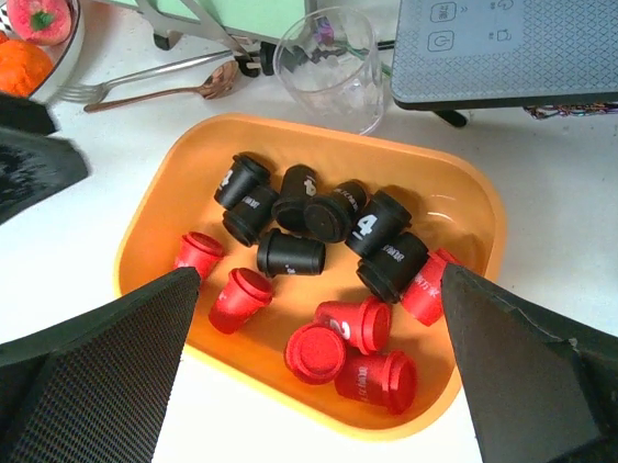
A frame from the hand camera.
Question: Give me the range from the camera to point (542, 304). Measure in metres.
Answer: 0.26 metres

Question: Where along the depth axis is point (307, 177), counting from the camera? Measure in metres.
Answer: 0.32 metres

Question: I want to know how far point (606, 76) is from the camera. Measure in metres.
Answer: 0.24 metres

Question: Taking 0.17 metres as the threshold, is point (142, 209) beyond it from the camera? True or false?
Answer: true

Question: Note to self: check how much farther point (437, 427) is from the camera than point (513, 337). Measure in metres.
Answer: 0.17 metres

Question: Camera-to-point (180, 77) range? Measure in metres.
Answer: 0.45 metres

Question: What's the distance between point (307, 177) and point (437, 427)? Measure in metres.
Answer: 0.19 metres

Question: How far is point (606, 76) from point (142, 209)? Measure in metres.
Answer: 0.31 metres

